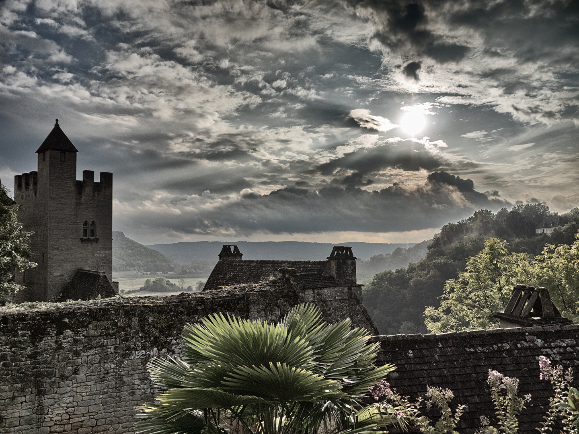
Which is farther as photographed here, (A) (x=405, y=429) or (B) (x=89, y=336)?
(B) (x=89, y=336)

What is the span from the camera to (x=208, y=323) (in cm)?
385

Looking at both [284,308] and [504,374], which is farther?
[284,308]

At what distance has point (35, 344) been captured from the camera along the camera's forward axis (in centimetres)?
766

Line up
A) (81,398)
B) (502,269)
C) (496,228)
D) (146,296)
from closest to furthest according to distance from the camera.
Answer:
1. (81,398)
2. (146,296)
3. (502,269)
4. (496,228)

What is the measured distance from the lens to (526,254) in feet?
93.6

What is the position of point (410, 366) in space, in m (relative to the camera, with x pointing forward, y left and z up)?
(5.95, -2.08, -2.58)

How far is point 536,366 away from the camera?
5891mm

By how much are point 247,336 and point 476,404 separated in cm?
420

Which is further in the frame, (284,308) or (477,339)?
(284,308)

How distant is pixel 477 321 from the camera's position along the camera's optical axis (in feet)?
83.7

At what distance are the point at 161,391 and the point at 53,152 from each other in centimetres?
2715

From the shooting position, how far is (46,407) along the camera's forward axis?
7621 mm

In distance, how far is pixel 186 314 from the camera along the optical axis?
916cm

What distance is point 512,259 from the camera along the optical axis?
88.5ft

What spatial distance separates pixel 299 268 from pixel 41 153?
21.7 metres

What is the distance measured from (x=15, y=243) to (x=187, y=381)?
55.2 ft

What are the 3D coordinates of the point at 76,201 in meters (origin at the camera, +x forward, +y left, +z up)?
(26.41, 16.24, 1.18)

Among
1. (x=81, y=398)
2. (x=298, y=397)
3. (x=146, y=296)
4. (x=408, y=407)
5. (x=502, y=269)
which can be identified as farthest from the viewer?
(x=502, y=269)

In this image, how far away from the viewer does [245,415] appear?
3.75 m

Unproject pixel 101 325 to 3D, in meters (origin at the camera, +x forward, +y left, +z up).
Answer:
(8.20, 4.45, -2.58)

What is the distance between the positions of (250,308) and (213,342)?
6.83 m

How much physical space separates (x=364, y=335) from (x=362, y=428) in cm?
116
